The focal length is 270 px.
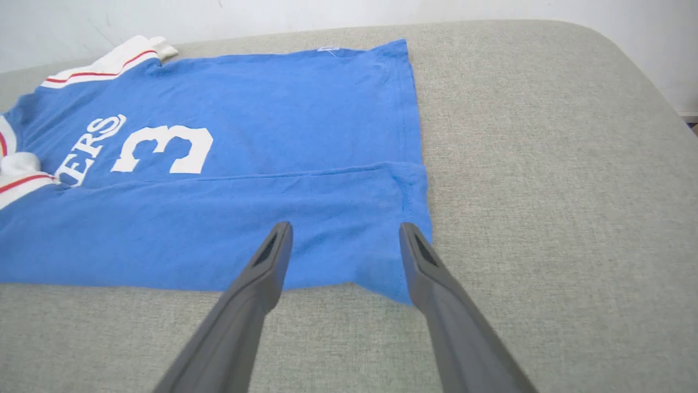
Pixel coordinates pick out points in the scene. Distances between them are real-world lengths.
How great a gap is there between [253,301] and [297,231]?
0.112m

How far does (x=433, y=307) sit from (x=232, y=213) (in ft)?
0.538

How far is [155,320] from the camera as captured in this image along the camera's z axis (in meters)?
0.171

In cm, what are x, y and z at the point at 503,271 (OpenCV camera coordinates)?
(9.7, 3.5, 16.7)

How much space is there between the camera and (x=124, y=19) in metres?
0.484

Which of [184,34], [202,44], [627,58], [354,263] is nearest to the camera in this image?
[354,263]

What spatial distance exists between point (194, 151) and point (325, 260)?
0.506ft

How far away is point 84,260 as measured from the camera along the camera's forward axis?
184 millimetres

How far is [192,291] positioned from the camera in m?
0.176

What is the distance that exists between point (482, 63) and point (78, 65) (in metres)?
0.557

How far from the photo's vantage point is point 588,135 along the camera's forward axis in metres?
0.218

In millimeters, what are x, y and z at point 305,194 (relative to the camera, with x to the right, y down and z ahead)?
(-32, -16, 199)

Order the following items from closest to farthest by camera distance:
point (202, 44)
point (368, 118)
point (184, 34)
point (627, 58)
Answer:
point (368, 118)
point (627, 58)
point (202, 44)
point (184, 34)

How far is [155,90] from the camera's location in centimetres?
28.5

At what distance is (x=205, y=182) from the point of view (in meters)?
0.209

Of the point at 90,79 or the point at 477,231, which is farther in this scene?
the point at 90,79

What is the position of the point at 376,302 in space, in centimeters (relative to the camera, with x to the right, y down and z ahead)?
(1.7, 5.3, 16.4)

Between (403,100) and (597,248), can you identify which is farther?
(403,100)

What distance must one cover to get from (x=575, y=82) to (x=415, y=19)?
1.035ft

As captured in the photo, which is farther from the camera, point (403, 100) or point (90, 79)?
point (90, 79)

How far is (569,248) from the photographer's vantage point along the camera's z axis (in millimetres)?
171

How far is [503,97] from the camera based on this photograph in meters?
0.243

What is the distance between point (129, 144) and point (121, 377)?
19.4 centimetres
